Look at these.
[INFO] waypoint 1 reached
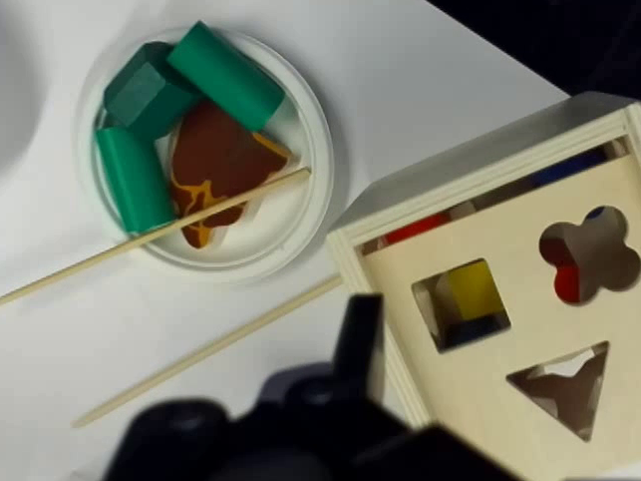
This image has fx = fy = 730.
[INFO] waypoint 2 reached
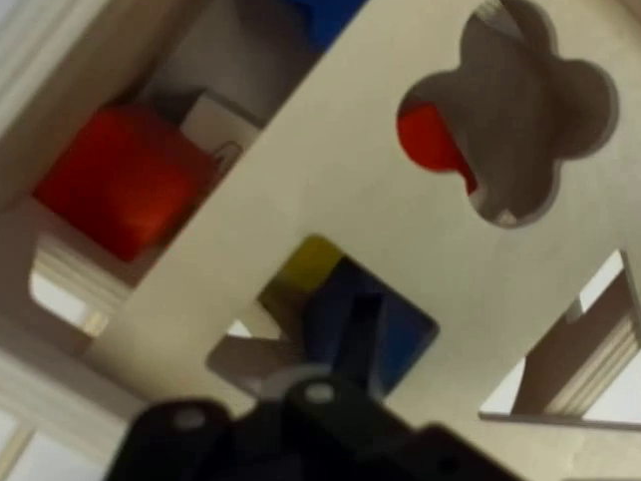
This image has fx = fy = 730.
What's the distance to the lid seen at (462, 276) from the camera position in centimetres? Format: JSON {"value_cm": 14.6}
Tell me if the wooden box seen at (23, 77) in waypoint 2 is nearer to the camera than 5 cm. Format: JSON {"value": false}
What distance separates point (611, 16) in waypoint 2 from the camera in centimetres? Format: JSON {"value_cm": 13.5}
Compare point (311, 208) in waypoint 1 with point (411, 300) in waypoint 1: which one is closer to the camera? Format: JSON {"value": "point (411, 300) in waypoint 1"}
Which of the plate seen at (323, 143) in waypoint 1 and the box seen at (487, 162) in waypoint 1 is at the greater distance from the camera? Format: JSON {"value": "plate"}
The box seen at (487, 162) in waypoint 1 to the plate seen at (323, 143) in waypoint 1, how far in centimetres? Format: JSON {"value_cm": 13.7}
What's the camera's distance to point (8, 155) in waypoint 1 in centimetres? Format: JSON {"value_cm": 47.3}
